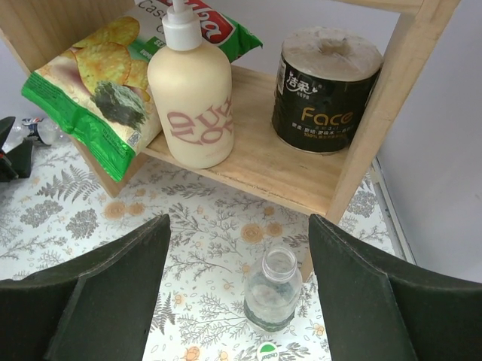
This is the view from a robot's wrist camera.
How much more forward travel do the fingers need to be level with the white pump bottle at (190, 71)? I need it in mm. 151
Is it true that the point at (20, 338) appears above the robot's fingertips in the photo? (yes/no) No.
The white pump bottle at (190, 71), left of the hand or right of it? left
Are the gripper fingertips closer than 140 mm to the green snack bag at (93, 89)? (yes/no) No.
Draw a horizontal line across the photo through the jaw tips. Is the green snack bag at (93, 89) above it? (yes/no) Yes.
